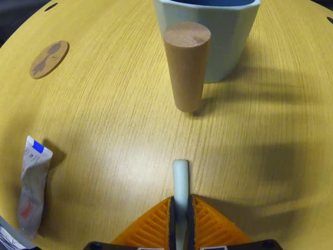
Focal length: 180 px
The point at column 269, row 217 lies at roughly 12 cm from the camera.
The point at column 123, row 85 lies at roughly 18 cm from the camera.
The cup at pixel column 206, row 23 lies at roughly 9 cm from the camera.
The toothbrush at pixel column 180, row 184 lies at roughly 13 cm from the camera.
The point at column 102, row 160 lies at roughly 16 cm from the camera.
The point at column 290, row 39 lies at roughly 17 cm from the camera.
